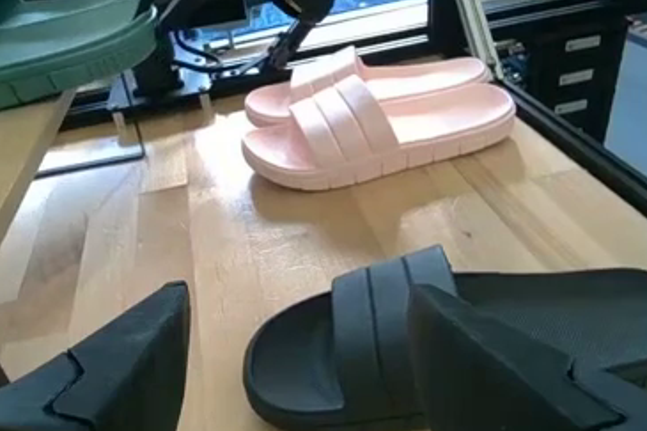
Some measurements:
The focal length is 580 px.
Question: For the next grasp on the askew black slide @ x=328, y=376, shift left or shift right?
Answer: Right.

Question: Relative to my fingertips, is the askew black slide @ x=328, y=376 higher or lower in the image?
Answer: Lower.

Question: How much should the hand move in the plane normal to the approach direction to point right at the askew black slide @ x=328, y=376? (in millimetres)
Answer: Right by 32mm and down by 134mm.

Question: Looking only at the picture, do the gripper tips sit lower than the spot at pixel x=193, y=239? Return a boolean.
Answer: True.

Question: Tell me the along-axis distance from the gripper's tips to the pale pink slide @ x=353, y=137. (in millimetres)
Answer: 390mm.

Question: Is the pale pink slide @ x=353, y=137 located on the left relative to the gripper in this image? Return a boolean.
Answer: False

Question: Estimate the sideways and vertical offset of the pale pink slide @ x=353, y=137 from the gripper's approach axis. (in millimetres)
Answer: Right by 77mm and down by 52mm.

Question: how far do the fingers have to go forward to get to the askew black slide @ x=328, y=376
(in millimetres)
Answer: 165mm.

